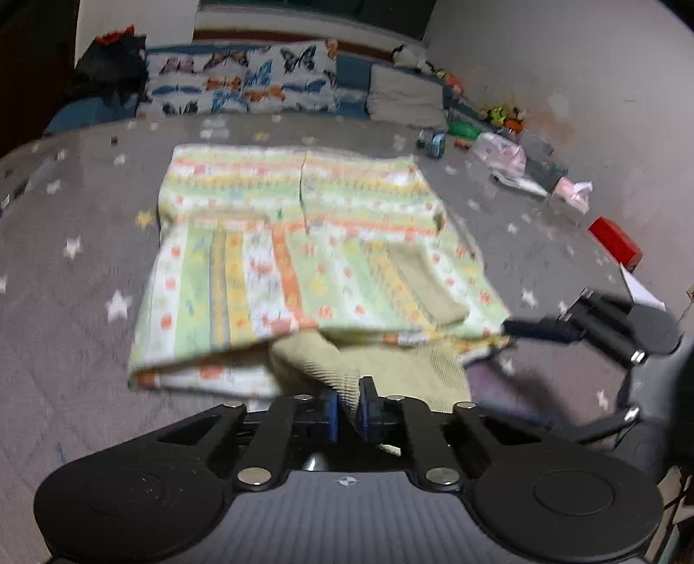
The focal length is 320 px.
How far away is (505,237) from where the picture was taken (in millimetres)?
399

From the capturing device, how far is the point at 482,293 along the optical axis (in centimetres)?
27.7

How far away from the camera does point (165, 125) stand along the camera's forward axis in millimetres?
402

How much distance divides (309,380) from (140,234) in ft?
0.665

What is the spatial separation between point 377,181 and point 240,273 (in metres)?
0.254

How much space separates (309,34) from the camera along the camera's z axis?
5.860 ft

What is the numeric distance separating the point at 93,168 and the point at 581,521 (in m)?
0.495

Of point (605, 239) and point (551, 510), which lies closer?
point (551, 510)

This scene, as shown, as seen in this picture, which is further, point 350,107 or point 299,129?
point 350,107

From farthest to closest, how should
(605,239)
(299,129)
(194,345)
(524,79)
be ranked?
(524,79)
(605,239)
(299,129)
(194,345)

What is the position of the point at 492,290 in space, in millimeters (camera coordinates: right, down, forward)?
(133, -14, 281)

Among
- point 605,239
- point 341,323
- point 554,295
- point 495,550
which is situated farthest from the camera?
point 605,239

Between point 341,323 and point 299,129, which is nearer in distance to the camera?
point 341,323

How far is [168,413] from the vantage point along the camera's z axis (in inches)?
6.05

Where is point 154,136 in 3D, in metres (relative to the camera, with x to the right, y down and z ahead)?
(-0.293, -0.254, 0.369)

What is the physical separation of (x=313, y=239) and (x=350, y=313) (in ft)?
0.260

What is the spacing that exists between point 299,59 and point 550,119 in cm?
161.5

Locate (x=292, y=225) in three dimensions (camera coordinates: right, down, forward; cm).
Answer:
(-5.3, -7.5, 29.2)

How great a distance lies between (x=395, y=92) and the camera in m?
1.798

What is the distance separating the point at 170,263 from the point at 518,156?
2.425 ft

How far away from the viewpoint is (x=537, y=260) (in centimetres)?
38.2

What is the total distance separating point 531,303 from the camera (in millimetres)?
310

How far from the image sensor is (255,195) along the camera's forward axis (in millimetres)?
312
